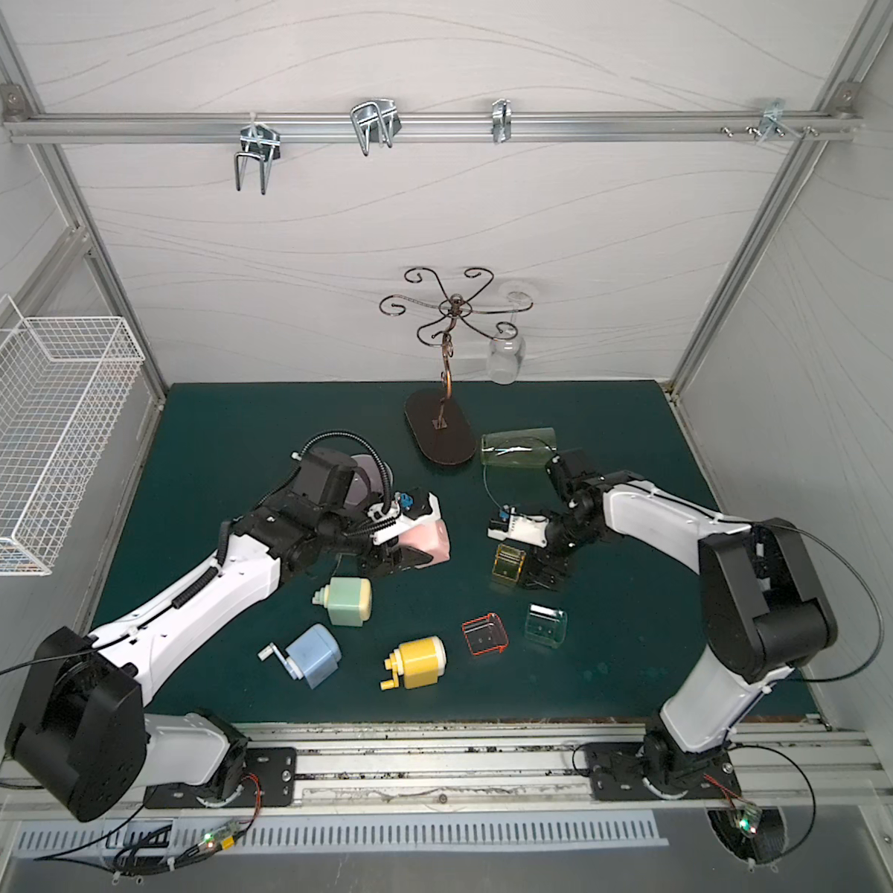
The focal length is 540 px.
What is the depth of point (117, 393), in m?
0.758
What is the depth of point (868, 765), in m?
0.780
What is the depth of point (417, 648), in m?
0.781
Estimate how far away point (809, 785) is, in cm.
68.0
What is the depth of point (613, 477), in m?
0.723
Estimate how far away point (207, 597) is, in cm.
50.4
